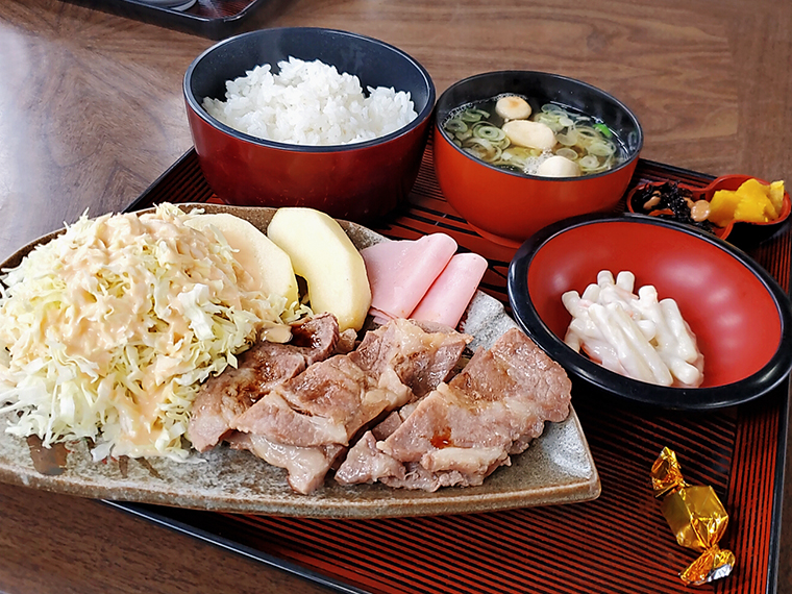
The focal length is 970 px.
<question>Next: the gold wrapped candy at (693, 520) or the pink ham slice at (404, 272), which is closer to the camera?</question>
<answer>the gold wrapped candy</answer>
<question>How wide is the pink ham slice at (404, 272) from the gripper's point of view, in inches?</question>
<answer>roughly 1.4 in</answer>
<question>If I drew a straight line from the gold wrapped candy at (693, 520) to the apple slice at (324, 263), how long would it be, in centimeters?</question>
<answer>roughly 21.1 cm</answer>
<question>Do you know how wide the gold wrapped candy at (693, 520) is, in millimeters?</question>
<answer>roughly 24 mm</answer>
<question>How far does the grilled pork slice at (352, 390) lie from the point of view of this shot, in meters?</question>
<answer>roughly 0.427 m</answer>
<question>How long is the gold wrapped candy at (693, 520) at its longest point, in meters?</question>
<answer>roughly 0.060 m</answer>
